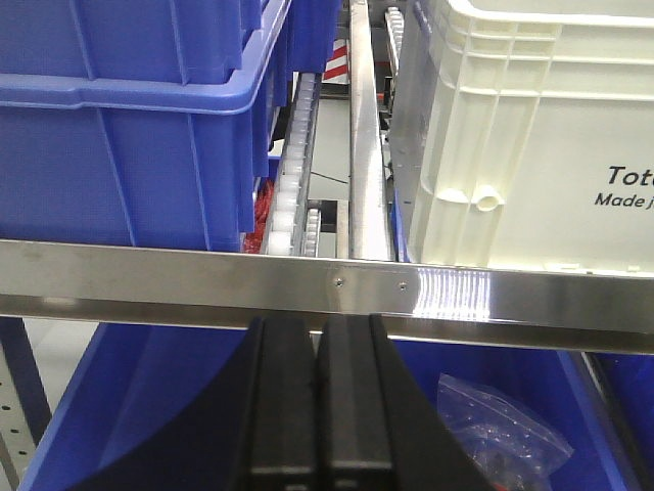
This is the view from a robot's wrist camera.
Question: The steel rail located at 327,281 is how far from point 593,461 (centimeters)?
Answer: approx 56.4 cm

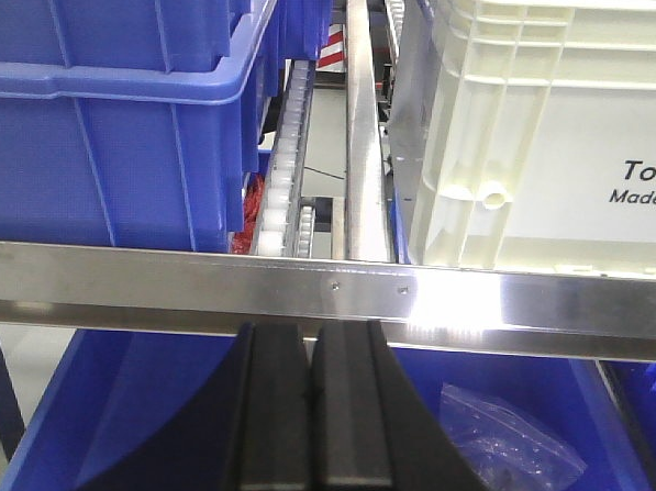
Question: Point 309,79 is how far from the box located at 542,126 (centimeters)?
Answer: approx 51.4 cm

